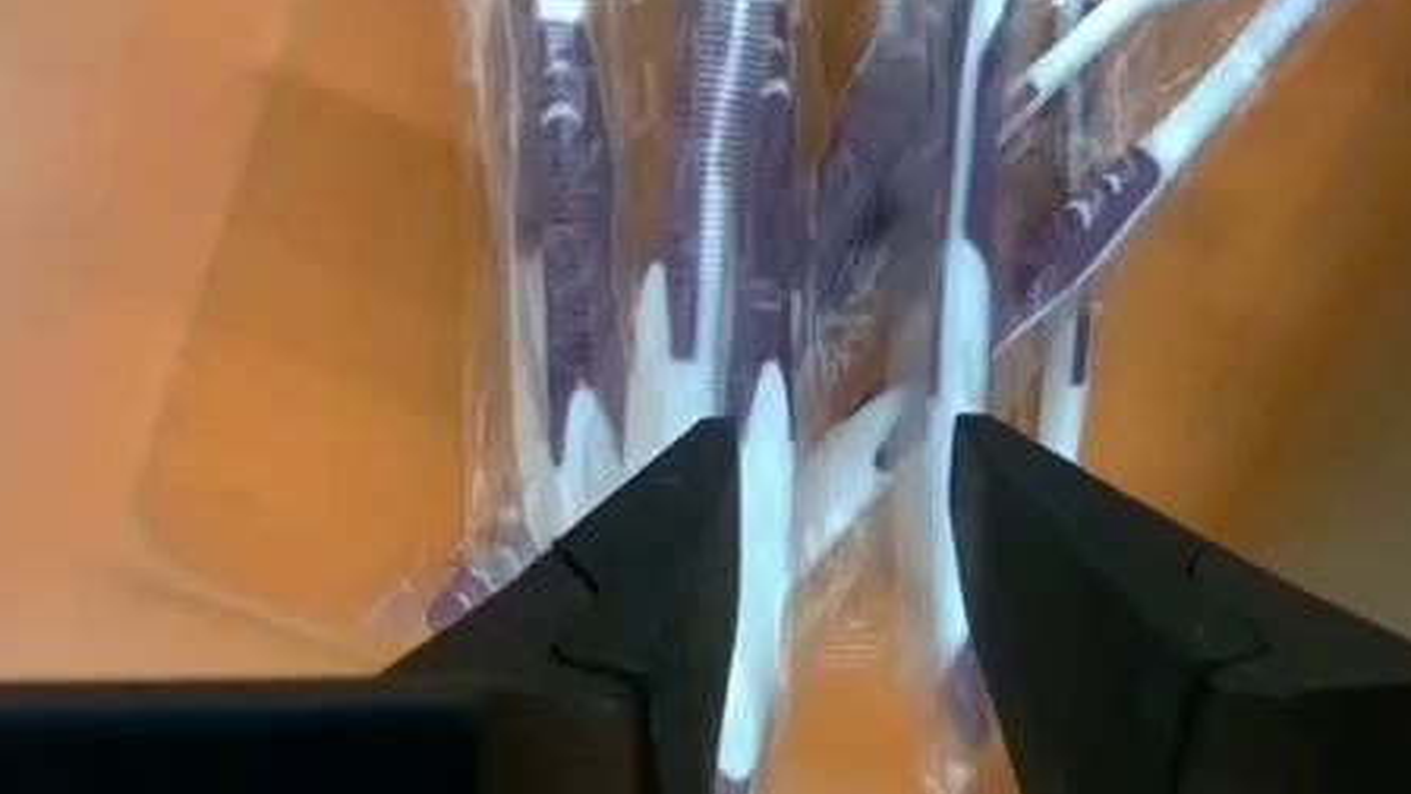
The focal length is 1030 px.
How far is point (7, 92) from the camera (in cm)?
15.5
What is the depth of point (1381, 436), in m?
0.179
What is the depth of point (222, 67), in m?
0.156
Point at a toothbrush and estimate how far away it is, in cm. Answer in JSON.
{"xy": [716, 307], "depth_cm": 12.4}
